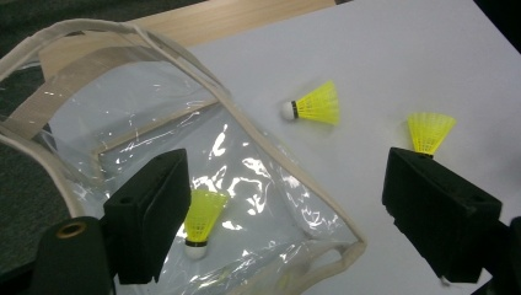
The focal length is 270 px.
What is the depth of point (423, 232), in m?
0.078
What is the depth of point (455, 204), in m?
0.066
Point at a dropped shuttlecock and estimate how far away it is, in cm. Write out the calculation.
Pixel: (202, 218)
Endpoints: (186, 252), (211, 192)
Apparent span = sqrt((211 - 186)^2 + (252 - 192)^2) = 65 px
Actual span: about 7.6 cm
Depth = focal length * actual span / apparent span = 270 * 7.6 / 65 = 31.6 cm
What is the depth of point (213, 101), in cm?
39.1
